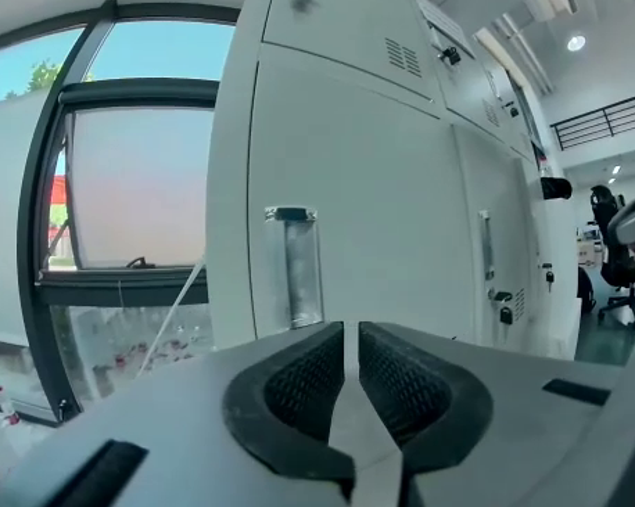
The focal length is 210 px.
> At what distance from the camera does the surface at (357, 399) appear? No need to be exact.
19 centimetres
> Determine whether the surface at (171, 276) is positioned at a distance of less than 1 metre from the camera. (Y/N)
Y
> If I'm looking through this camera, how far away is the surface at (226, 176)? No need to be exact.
15 centimetres
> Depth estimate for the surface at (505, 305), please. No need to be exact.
26 centimetres
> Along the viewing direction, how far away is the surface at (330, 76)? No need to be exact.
18 centimetres
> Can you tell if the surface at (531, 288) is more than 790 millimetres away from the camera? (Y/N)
N
